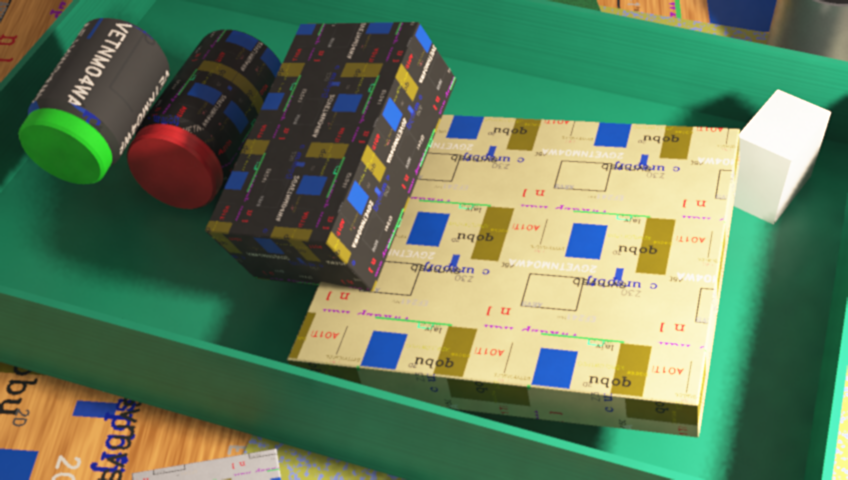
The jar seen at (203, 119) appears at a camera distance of ninety centimetres.
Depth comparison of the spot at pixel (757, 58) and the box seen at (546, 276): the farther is the spot at pixel (757, 58).
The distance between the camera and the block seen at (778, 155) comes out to ninety centimetres.
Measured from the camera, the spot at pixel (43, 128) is eighty-five centimetres away.
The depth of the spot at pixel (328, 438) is seventy-eight centimetres.
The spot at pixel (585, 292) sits seventy-nine centimetres from the camera.
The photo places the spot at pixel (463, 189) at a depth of eighty-seven centimetres.
